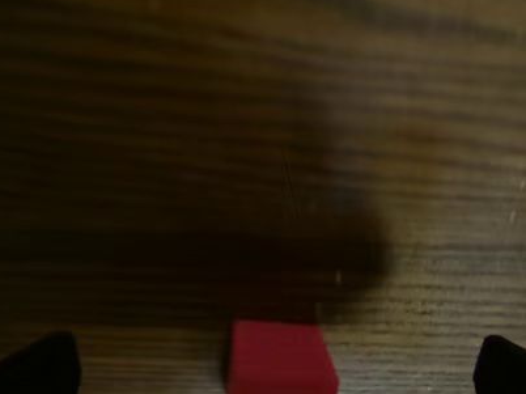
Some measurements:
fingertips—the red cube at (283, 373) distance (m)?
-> 0.012 meters
